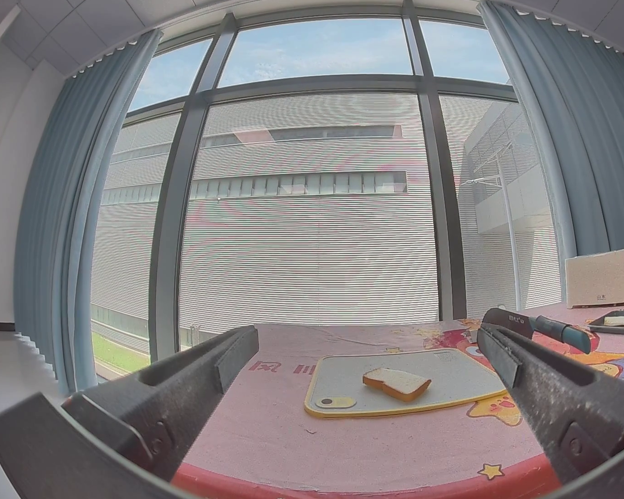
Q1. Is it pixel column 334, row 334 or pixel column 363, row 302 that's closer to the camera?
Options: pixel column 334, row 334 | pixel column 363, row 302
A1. pixel column 334, row 334

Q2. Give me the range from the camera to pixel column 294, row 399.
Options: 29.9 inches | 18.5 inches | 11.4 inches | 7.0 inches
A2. 11.4 inches

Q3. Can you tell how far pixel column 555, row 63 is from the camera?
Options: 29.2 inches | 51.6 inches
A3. 29.2 inches

